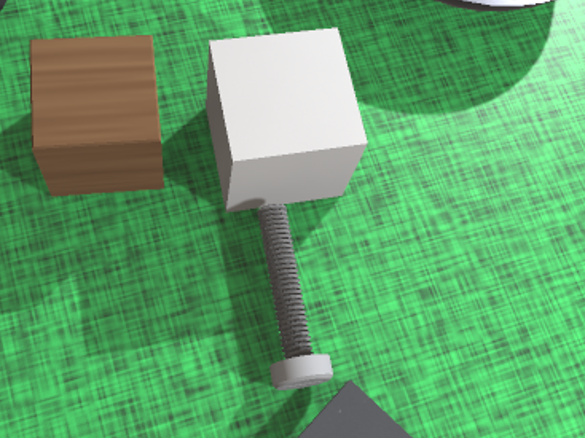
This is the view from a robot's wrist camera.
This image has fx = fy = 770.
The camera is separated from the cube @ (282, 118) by 9.2in.
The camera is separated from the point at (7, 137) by 10.4in.
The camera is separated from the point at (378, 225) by 10.6in.
